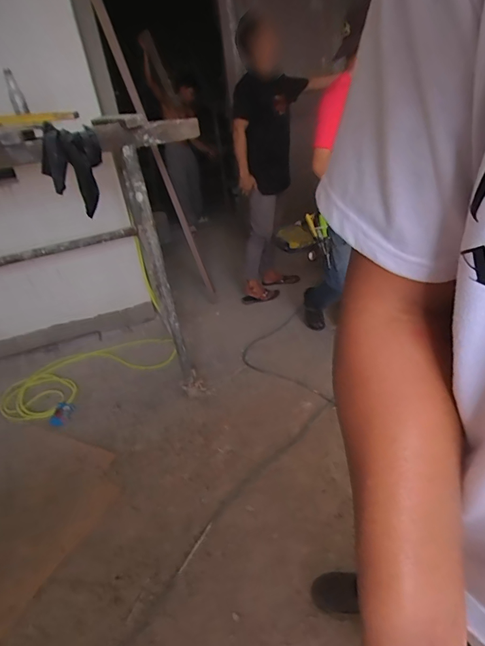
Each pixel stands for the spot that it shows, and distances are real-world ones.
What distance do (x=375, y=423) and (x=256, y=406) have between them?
1602mm

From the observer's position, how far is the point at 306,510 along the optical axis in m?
1.354

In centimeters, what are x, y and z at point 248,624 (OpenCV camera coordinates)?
(1.7, 84.4, 108.0)

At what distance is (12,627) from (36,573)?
5.60 inches

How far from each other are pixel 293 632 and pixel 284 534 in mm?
273

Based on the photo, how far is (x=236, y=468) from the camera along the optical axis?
1.551m

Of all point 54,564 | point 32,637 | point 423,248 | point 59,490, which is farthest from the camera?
point 59,490

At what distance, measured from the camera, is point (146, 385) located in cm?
202.7

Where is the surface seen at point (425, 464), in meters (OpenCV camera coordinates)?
(0.118, 0.091, 0.248)

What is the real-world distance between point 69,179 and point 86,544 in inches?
49.03

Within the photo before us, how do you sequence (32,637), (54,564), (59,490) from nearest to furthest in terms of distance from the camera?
(32,637) → (54,564) → (59,490)

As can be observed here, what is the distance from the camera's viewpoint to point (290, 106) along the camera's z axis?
2.247 m

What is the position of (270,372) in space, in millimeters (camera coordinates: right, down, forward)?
(145, 261, 2019)

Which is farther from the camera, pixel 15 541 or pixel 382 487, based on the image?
pixel 15 541

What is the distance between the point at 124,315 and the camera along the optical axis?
8.320 feet

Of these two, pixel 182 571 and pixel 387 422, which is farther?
pixel 182 571

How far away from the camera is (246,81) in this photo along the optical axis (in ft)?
6.568

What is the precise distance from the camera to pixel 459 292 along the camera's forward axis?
19.8 centimetres

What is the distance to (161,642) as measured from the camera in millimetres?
1055

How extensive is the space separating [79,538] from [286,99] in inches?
92.65

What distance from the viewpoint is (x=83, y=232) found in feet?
6.846

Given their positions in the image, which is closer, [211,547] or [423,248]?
[423,248]

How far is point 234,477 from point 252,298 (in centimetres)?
144.1
